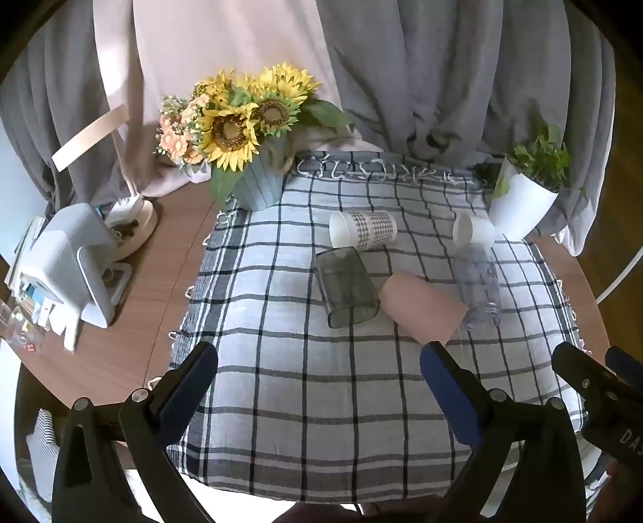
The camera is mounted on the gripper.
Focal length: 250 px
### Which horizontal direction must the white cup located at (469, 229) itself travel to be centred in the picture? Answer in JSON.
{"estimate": "left"}

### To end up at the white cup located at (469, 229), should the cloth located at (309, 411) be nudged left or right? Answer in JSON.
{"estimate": "right"}

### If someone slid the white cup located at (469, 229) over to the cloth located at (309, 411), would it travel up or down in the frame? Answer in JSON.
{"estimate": "down"}

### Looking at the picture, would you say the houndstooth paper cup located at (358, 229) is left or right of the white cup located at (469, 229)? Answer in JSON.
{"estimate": "left"}

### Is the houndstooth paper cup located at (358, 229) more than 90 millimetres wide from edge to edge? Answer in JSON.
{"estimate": false}

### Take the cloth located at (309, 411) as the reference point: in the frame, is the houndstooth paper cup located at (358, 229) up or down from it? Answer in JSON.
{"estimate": "up"}

